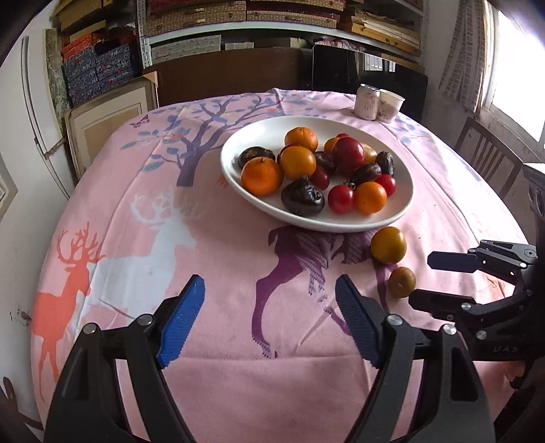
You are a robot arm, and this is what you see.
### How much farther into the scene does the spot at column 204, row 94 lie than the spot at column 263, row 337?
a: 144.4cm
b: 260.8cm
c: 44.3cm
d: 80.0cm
d

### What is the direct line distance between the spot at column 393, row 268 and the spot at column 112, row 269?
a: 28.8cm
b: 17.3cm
a

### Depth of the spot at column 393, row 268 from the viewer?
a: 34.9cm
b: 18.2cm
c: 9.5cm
b

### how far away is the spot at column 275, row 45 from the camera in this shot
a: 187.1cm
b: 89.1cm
b

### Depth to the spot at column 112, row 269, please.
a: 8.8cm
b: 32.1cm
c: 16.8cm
c

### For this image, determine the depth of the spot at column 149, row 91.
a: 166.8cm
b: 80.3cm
b

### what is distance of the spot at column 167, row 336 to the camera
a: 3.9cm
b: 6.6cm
b

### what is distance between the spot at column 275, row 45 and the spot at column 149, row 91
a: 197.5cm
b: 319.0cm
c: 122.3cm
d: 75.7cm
d

